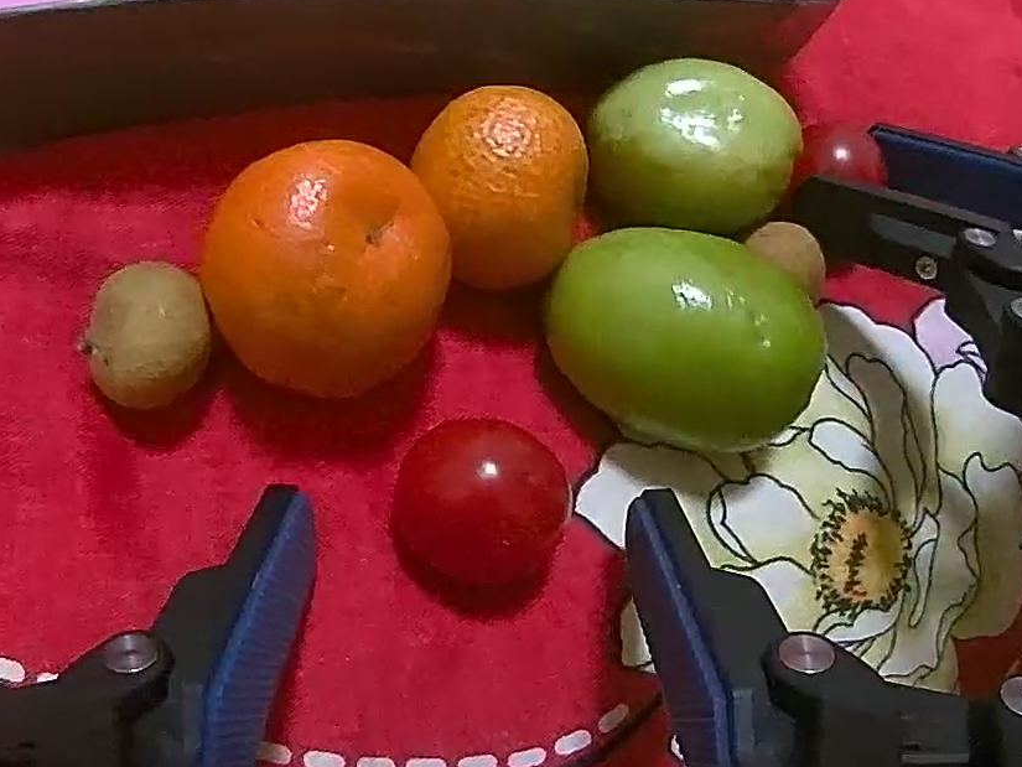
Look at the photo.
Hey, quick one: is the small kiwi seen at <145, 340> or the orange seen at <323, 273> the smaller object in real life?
the small kiwi
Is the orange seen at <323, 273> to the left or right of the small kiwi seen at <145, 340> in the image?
right
